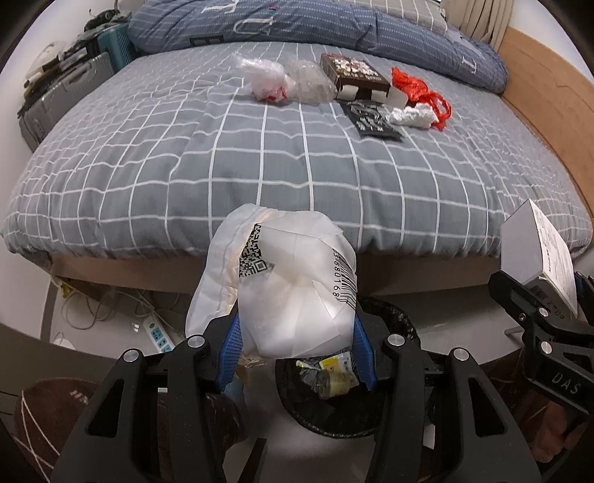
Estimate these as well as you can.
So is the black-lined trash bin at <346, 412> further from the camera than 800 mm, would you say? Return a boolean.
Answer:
false
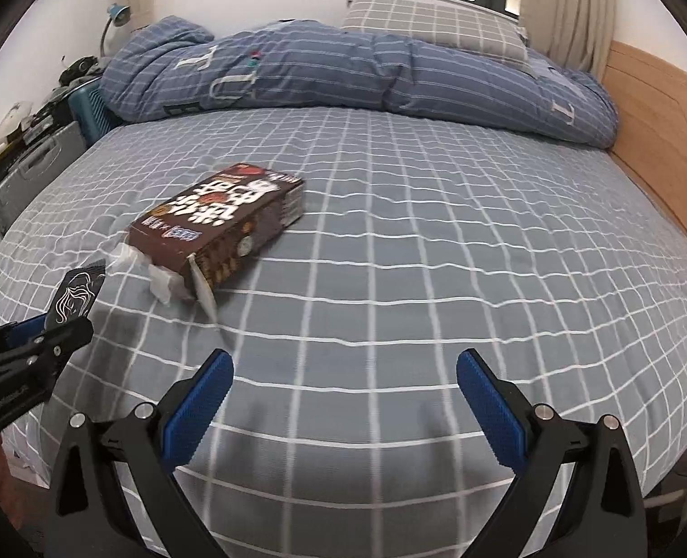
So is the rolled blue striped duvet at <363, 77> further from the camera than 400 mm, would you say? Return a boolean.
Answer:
true
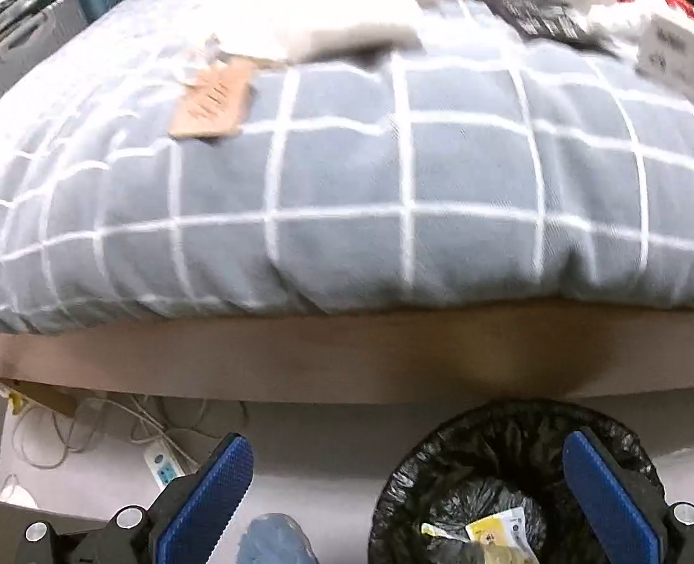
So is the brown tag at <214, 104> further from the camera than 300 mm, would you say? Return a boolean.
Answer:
false
